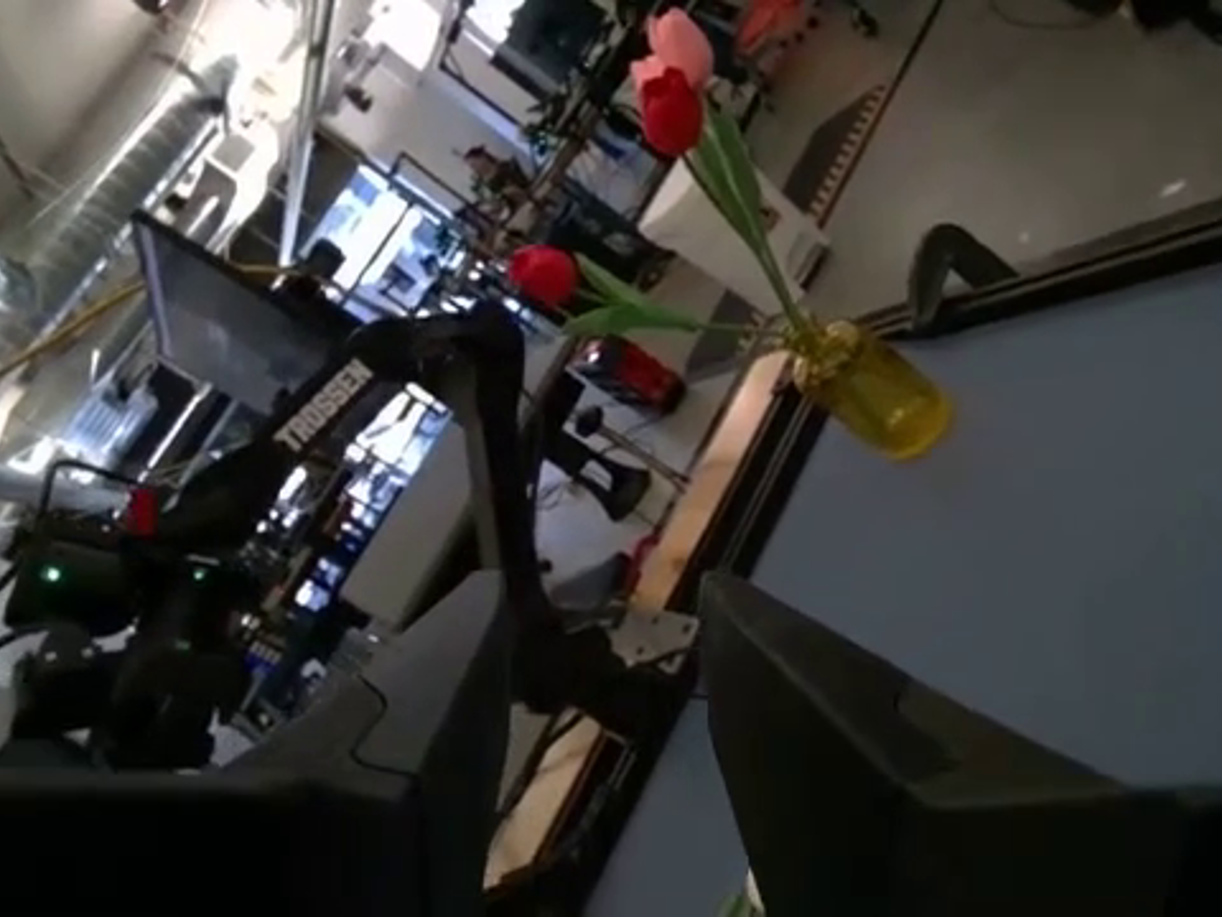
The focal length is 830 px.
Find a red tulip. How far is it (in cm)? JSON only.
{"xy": [668, 100], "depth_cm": 45.7}
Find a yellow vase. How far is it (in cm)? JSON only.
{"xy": [856, 373], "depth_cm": 57.4}
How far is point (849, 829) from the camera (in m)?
0.066
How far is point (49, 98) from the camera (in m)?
3.979
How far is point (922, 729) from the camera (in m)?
0.063
